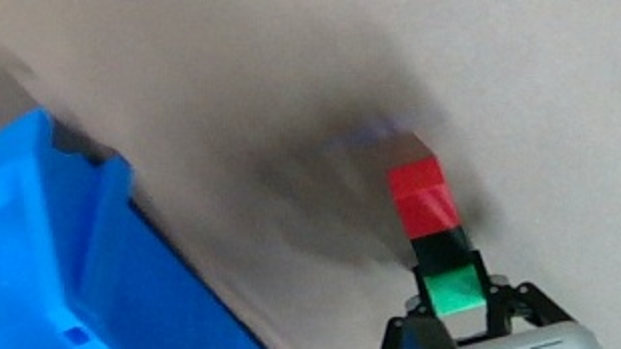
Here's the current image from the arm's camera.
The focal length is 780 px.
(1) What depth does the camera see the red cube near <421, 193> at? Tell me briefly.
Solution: I'd say 46.8 centimetres.
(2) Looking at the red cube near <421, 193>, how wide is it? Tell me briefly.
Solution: It's about 3.3 centimetres across.
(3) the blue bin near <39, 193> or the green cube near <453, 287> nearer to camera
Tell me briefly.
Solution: The blue bin, I think.
